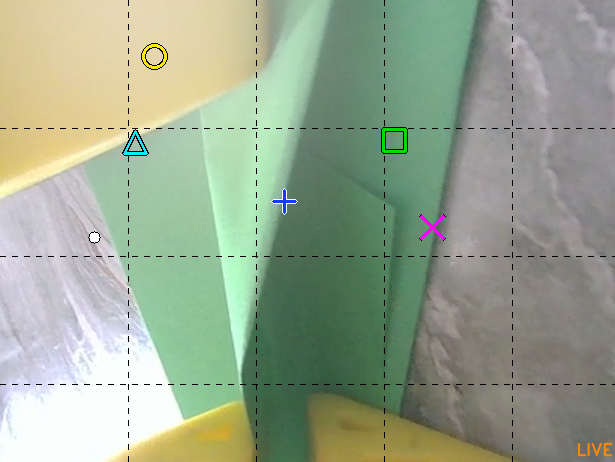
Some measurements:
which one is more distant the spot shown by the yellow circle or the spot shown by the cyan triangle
the spot shown by the cyan triangle

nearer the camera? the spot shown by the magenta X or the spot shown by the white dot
the spot shown by the magenta X

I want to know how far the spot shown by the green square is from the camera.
around 7 cm

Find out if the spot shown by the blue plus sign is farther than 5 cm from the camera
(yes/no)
yes

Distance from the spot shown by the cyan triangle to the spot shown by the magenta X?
around 7 cm

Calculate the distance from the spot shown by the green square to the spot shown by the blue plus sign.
around 2 cm

